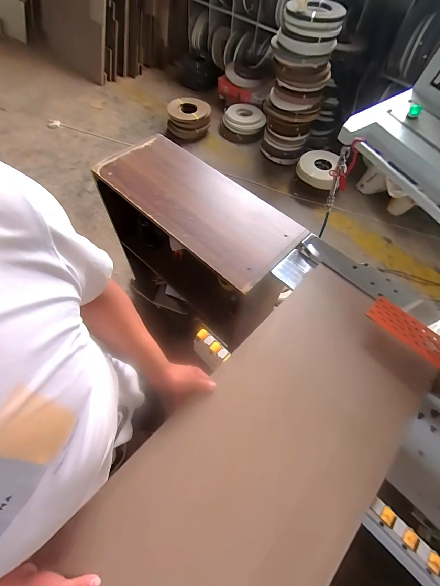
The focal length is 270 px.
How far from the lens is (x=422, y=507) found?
1109 millimetres

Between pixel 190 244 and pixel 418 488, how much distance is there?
1274mm

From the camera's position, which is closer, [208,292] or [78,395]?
[78,395]

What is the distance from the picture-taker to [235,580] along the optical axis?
464 mm

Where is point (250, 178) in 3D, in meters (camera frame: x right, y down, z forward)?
(0.292, -1.109, 2.574)

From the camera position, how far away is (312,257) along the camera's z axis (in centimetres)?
86.7

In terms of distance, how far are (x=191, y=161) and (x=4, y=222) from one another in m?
0.960

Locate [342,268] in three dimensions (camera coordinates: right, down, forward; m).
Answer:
(0.382, -0.078, 0.828)

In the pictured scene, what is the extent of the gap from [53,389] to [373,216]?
109.95 inches

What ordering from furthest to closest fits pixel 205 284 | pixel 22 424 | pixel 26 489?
pixel 205 284, pixel 26 489, pixel 22 424

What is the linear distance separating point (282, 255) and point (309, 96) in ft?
6.745

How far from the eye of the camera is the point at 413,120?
761 millimetres

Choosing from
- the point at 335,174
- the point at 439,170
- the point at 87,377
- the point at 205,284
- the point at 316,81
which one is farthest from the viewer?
the point at 316,81

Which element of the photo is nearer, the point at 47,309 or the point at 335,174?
the point at 47,309

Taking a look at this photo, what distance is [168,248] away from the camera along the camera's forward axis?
51.17 inches

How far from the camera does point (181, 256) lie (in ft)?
4.406

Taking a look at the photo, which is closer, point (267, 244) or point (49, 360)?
point (49, 360)

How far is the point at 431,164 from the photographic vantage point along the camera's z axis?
28.60 inches

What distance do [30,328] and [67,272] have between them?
0.237ft

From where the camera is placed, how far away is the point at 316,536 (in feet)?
1.517

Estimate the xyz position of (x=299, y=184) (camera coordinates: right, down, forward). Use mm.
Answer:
(713, -969, 2378)

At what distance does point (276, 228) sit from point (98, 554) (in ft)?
3.068

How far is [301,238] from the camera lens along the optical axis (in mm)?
897
